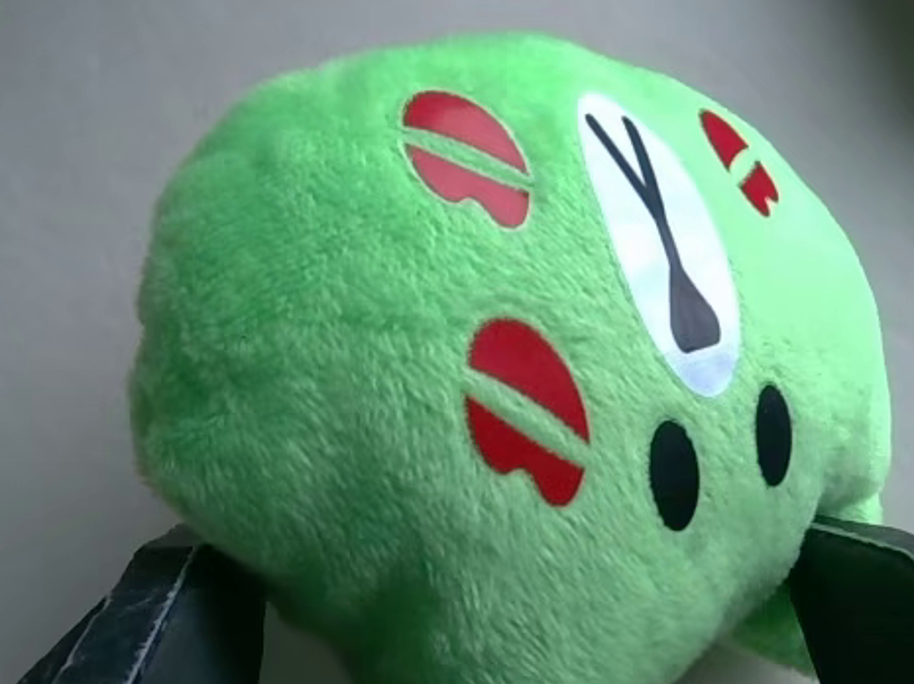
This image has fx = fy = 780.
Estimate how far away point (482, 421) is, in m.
0.07
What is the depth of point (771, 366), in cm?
8.5
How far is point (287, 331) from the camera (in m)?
0.07
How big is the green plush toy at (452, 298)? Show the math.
Actual size: about 7.6 cm
Endpoints: (285, 77), (712, 642)
Size in pixels = sqrt((712 - 285)^2 + (642 - 77)^2) = 708 px
